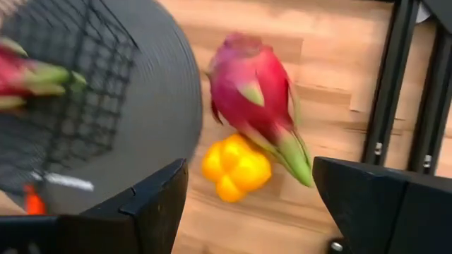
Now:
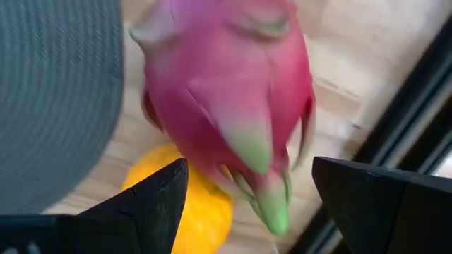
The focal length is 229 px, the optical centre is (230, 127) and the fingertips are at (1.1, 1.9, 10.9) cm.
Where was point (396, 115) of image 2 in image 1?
[381, 95]
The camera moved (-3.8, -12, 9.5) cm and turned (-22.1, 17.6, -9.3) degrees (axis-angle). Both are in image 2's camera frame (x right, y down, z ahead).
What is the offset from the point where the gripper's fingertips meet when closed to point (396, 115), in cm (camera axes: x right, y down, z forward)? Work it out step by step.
Match in image 1: (381, 95)
Lens distortion: small
Corrected for the turn = (381, 95) rotated by (22.1, -17.6, 9.3) degrees = (315, 27)
Shift in y = 27 − 115 = -88 px
Pixels from centre = 27 − 127 = -100 px
Depth = (focal length × move down − pixels from centre × move ahead) / shift = (229 × (-12) − (-100) × 9.5) / (-88) = (-2748 − (-950)) / (-88) = -1798 / (-88) = 20.4 cm
Right of the camera ≈ 15.0 cm
Down from the camera ≈ -1.1 cm
Offset = (right, down, depth) − fingertips = (15.0, -1.1, 20.4) − (1.1, 1.9, 10.9) = (13.9, -3.0, 9.5) cm
Would closing now pinch that exact spot? no
